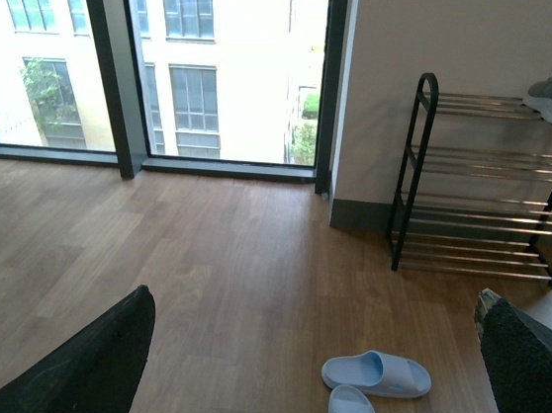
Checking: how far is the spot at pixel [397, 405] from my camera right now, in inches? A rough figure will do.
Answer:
29
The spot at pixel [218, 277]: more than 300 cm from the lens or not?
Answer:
No
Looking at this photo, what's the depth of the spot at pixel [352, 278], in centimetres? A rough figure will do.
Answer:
106
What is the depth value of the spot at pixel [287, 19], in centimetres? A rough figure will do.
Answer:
146
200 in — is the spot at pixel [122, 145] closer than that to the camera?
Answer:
Yes
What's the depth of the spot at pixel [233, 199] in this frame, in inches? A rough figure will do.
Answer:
56
